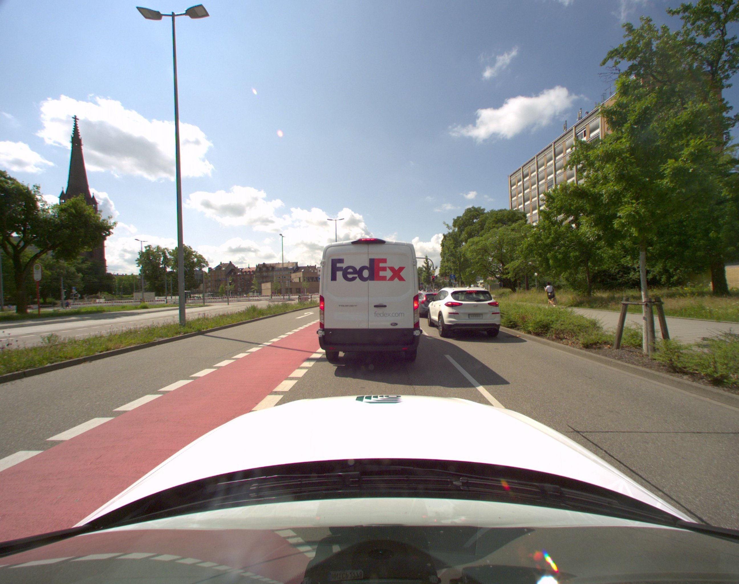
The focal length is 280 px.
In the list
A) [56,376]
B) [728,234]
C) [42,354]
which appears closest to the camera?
[56,376]

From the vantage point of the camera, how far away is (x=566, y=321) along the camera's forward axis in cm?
806

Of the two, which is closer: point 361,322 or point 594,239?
point 361,322

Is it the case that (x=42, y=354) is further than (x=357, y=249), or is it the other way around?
(x=42, y=354)

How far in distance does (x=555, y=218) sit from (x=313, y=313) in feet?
55.6

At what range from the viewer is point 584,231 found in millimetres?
6512

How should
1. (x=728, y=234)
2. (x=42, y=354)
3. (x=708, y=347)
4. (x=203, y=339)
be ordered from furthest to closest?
(x=728, y=234)
(x=203, y=339)
(x=42, y=354)
(x=708, y=347)

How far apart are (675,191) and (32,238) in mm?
36676

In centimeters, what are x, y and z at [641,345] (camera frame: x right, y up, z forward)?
(565, -116, 586)

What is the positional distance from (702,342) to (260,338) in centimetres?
1035

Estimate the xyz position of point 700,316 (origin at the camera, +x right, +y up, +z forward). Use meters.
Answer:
(11.65, -0.91, 9.88)

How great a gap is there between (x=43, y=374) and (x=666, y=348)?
11.4 m

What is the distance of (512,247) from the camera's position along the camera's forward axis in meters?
29.5

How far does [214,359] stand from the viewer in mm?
6392

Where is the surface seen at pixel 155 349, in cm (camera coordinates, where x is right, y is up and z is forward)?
(-607, -160, 765)

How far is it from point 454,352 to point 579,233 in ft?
13.3

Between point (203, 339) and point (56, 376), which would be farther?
point (203, 339)

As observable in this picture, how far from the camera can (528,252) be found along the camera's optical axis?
57.2 feet

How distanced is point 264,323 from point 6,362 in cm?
795

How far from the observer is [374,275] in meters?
5.33

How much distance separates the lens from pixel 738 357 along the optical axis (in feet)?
12.4

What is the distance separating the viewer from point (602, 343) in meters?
6.69

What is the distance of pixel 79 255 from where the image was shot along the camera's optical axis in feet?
80.3
